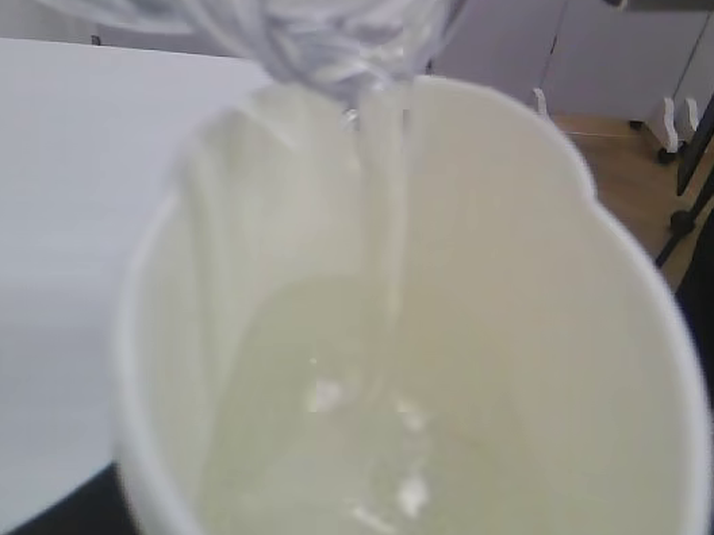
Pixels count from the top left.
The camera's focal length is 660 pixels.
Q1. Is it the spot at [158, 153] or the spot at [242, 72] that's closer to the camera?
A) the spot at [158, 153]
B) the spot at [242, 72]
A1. A

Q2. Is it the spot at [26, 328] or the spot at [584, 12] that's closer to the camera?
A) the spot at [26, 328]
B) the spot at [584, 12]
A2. A

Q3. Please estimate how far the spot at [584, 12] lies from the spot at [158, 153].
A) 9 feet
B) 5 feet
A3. B

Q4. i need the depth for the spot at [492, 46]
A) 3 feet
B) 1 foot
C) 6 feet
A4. C

